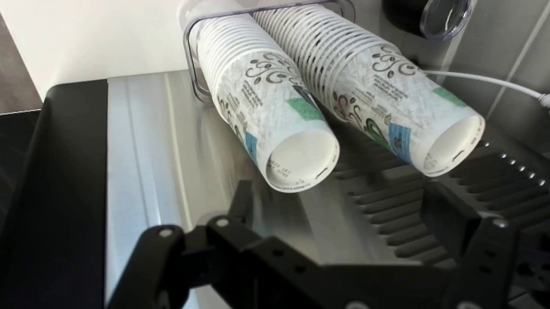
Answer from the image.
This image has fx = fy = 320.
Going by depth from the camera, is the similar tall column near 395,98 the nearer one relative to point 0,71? Yes
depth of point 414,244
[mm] Maybe 263 mm.
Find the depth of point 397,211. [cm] About 28.9 cm from the camera.
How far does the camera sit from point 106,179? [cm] Roughly 29.2 cm.
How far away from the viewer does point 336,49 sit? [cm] I'd estimate 31.0 cm.
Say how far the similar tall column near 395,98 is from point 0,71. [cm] It's about 139.1 cm.
